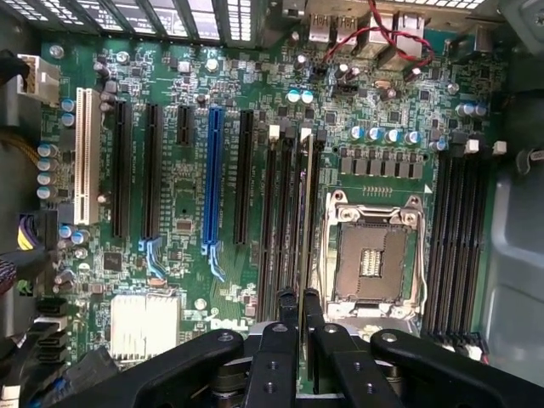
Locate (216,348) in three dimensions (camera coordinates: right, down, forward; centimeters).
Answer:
(-1.6, 4.1, 9.6)

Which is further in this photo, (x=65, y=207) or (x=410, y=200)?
(x=410, y=200)

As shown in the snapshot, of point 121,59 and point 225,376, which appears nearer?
point 225,376

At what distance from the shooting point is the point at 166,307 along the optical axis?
22.8 centimetres

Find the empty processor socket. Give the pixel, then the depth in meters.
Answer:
(370, 263), 0.243 meters

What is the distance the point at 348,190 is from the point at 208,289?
0.400 ft

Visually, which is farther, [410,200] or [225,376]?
[410,200]

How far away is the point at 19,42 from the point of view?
20.6 centimetres

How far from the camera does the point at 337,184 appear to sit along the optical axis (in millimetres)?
238

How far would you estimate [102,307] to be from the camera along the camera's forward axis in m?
0.233

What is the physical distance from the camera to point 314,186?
0.231 m

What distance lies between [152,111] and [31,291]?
0.439 ft

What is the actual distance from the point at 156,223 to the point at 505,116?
26.0cm

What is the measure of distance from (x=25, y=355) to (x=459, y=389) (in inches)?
9.64

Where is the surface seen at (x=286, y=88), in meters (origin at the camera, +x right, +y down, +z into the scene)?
(0.010, -0.082, 0.230)

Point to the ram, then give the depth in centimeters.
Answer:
(303, 205), 23.2 centimeters

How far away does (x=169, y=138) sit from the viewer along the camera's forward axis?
22.7 centimetres

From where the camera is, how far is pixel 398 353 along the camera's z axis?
0.096 meters

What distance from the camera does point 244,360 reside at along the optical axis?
0.099 metres
